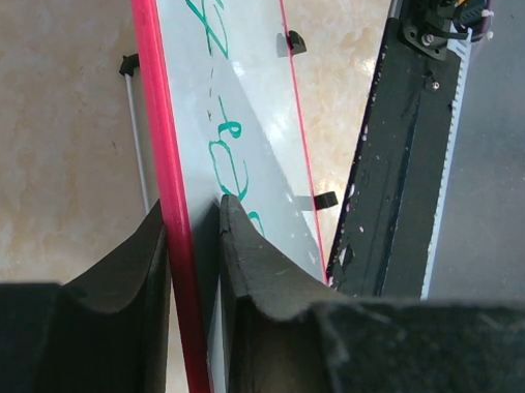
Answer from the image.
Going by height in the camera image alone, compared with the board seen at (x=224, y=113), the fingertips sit lower.
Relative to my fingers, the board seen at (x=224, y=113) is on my right.
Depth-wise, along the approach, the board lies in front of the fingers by 4.2 centimeters.
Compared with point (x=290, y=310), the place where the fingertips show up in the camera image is higher.
